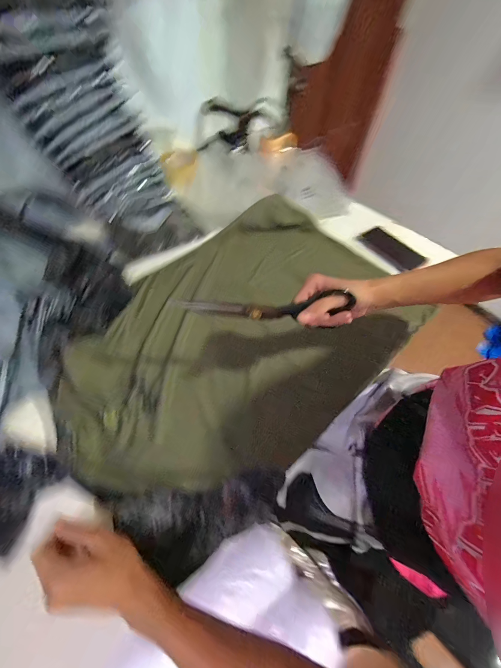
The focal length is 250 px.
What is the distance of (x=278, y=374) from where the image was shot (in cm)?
47.6

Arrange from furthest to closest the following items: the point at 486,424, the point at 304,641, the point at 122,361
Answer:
the point at 304,641, the point at 122,361, the point at 486,424

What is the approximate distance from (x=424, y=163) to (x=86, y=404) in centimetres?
111.5

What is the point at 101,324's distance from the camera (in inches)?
19.55

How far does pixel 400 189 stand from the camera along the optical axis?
2.901 ft

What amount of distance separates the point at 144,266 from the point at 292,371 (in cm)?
42.6

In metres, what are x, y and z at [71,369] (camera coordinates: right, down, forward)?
(-0.312, 0.063, 0.442)

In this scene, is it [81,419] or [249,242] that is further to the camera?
[249,242]

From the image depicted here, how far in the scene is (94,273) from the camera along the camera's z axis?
56.7 cm

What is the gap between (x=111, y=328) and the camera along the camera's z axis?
0.495m

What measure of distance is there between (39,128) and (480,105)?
100.2 cm

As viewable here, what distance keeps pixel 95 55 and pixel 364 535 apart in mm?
990

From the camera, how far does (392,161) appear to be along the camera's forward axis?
0.801 metres

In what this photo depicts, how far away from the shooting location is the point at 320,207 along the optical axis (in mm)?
719

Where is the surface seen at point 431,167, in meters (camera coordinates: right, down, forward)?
(0.569, -0.523, 0.798)

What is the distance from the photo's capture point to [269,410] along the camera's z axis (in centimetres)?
45.4

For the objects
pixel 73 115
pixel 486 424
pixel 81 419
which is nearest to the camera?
pixel 486 424

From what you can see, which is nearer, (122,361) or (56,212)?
(122,361)

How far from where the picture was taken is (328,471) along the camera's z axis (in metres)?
0.450

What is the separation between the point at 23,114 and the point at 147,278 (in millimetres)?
377

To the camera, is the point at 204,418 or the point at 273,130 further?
the point at 273,130

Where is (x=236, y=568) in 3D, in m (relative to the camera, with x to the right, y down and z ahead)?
(-0.045, 0.762, 0.823)

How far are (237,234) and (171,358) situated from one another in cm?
35.2
